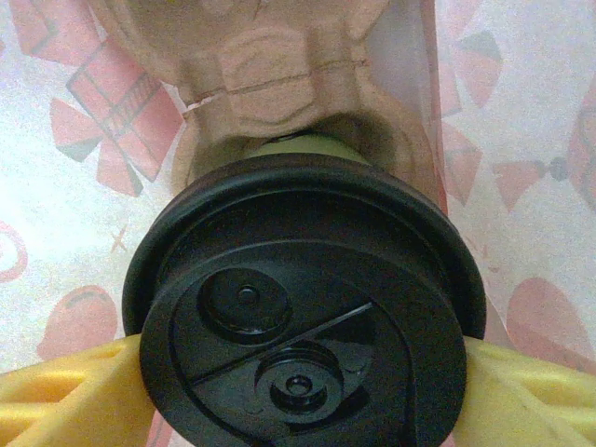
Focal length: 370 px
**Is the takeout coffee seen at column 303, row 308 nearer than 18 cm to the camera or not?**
Yep

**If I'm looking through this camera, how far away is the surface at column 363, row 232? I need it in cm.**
About 7.0 cm

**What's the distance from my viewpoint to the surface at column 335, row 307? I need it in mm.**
About 73 mm

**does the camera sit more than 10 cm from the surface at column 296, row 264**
Nope

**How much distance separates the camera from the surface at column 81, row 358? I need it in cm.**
About 7.7 cm

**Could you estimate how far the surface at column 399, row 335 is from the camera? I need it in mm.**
About 74 mm

